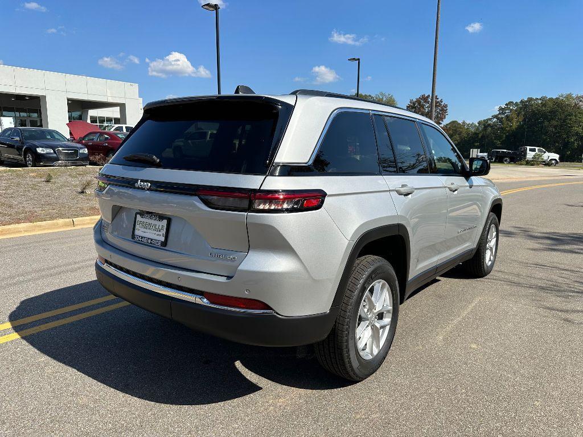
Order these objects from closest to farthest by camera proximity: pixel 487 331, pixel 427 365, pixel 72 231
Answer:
1. pixel 427 365
2. pixel 487 331
3. pixel 72 231

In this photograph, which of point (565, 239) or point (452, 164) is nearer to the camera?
point (452, 164)

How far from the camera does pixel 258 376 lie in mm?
3012

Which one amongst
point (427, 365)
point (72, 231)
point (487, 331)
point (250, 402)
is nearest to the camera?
point (250, 402)

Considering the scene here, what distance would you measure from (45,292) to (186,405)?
8.89ft

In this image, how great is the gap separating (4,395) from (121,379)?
2.26 ft

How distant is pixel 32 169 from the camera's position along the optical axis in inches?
533

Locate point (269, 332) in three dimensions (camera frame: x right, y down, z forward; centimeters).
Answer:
(-13, 63, 238)

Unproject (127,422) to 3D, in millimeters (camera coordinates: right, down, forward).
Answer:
(-951, 1181, 2471)

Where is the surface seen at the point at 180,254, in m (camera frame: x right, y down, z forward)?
(-0.67, 0.21, 2.57)

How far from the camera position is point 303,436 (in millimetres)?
2391

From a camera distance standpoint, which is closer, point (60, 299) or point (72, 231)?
point (60, 299)

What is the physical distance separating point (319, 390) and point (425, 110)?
6724 centimetres

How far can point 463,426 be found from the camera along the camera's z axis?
251cm

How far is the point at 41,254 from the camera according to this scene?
6039 mm

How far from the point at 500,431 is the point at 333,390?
3.32ft

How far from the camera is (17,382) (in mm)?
2854

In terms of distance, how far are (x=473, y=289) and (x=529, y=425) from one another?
257 cm

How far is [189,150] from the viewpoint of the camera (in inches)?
108

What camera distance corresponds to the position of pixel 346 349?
2695 millimetres

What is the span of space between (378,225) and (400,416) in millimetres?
1185

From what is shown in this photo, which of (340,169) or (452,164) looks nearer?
(340,169)

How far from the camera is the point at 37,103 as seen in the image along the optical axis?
1670 inches
